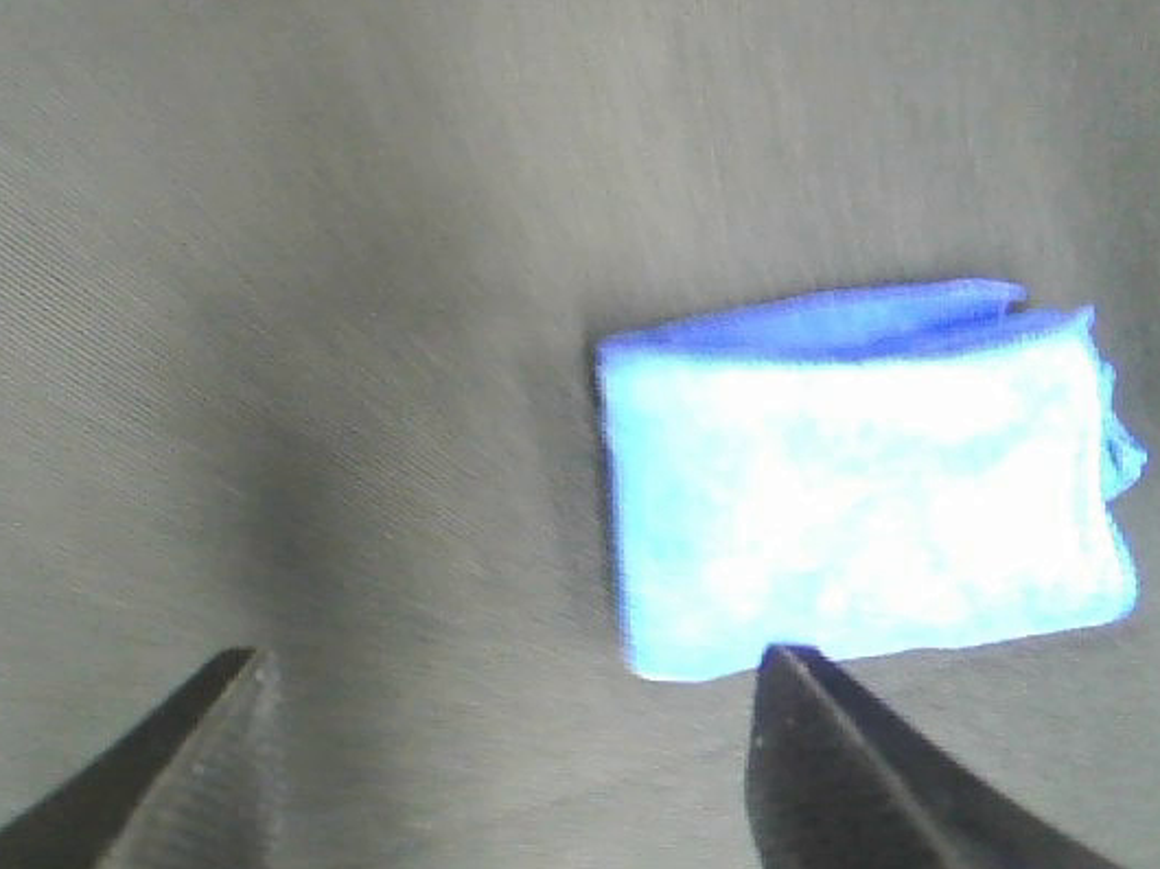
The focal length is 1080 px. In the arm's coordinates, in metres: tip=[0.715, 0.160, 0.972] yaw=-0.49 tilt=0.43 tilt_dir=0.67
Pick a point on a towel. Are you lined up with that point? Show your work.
Towel: pixel (863, 476)
Where the gripper would land: (365, 550)
Gap right in the picture ≈ 0.154 m
Gap up in the picture ≈ 0.029 m
Picture right, in the arm's axes = (cos(yaw), sin(yaw)) = (cos(-0.49), sin(-0.49)) = (0.882, -0.471)
Picture up, in the arm's axes = (-sin(yaw), cos(yaw)) = (0.471, 0.882)
Move = gap right · picture right + gap up · picture up = 0.154 · (0.882, -0.471) + 0.029 · (0.471, 0.882) = (0.149, -0.047) m
Goal = tip + move = (0.715, 0.160) + (0.149, -0.047) = (0.864, 0.113) m
Distance to move = √(0.149² + (-0.047)²) = 0.156 m
Lined up (within 0.02 m)? 0.156 ≥ 0.02, so no
